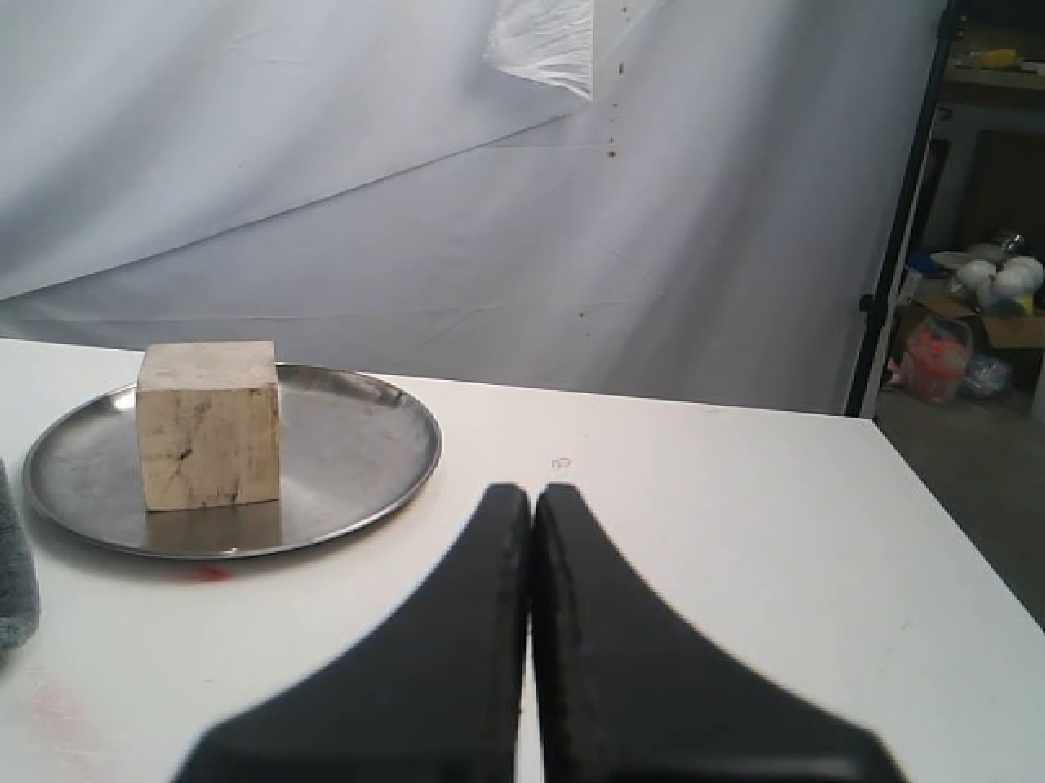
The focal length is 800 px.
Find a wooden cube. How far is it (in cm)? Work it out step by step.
Location: (206, 423)
Endpoints: (203, 342), (213, 507)
Span in pixels = sqrt((213 - 203)**2 + (507 - 342)**2) = 165 px
Actual span ~ 10.8 cm
Depth = focal length * actual span / span in pixels = 800 * 10.8 / 165 = 52.4 cm
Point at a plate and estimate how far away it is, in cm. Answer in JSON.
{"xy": [353, 449], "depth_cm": 57.8}
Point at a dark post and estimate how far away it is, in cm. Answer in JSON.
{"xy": [900, 212], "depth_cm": 120.1}
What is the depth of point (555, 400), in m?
0.692
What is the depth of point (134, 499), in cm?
49.9
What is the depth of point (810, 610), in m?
0.459
